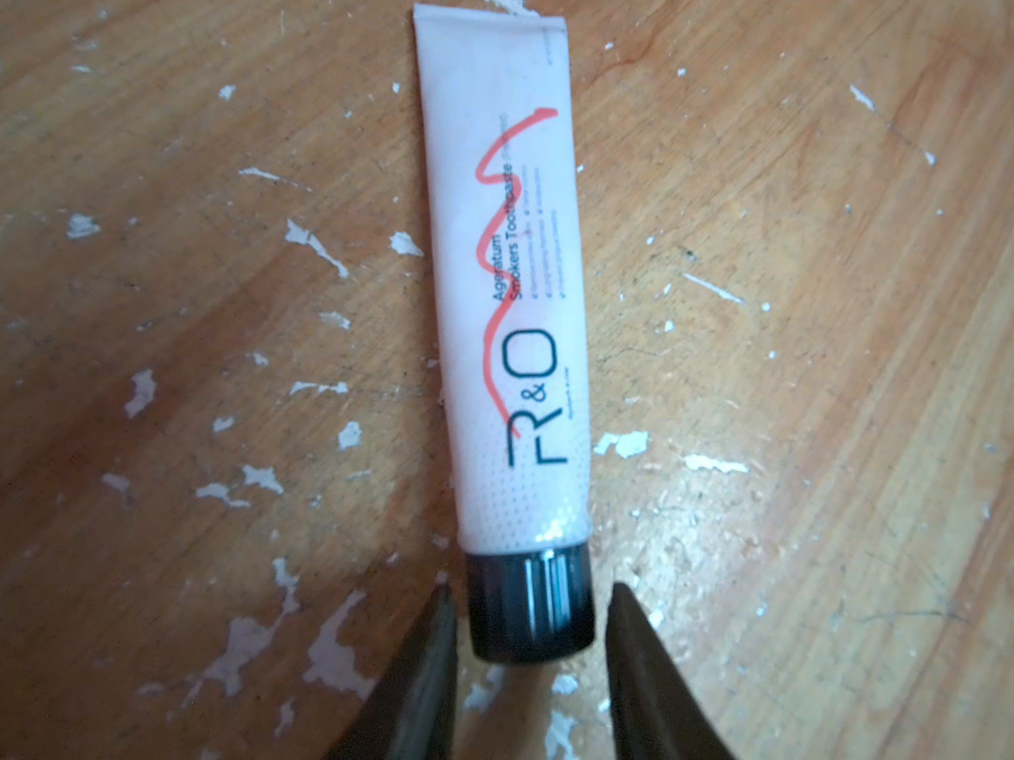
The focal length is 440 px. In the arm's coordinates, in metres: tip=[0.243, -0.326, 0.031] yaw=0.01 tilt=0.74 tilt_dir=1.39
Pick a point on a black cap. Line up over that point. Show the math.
Black cap: pixel (532, 602)
Where the gripper would land: (525, 608)
Gap right in the image: about 0.000 m
Gap up in the image: about 0.003 m
Image right, in the arm's axes = (cos(yaw), sin(yaw)) = (cos(0.01), sin(0.01)) = (1.000, 0.010)
Image up, in the arm's axes = (-sin(yaw), cos(yaw)) = (-0.010, 1.000)
Move = gap right * image right + gap up * image up = 0.000 * (1.000, 0.010) + 0.003 * (-0.010, 1.000) = (0.000, 0.003) m
Target = tip + move = (0.243, -0.326) + (0.000, 0.003) = (0.243, -0.323) m
Length of the move = sqrt(0.000^2 + 0.003^2) = 0.003 m
Lined up before the move (within 0.02 m)? 0.003 < 0.02, so yes
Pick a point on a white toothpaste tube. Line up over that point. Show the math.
White toothpaste tube: pixel (493, 61)
Where the gripper would land: (525, 608)
Gap right in the image: about -0.009 m
Gap up in the image: about 0.132 m
Image right, in the arm's axes = (cos(yaw), sin(yaw)) = (cos(0.01), sin(0.01)) = (1.000, 0.010)
Image up, in the arm's axes = (-sin(yaw), cos(yaw)) = (-0.010, 1.000)
Move = gap right * image right + gap up * image up = -0.009 * (1.000, 0.010) + 0.132 * (-0.010, 1.000) = (-0.010, 0.132) m
Target = tip + move = (0.243, -0.326) + (-0.010, 0.132) = (0.233, -0.194) m
Length of the move = sqrt((-0.010)^2 + 0.132^2) = 0.132 m
Lined up before the move (within 0.02 m)? 0.132 >= 0.02, so no
